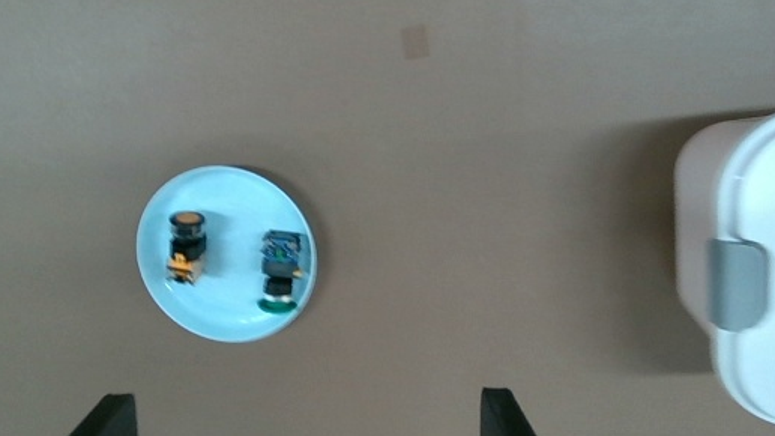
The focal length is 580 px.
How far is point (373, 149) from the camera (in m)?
0.567
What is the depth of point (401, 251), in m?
0.584
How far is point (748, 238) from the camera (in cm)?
39.3
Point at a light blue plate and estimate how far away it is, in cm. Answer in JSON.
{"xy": [241, 203], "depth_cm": 59.0}
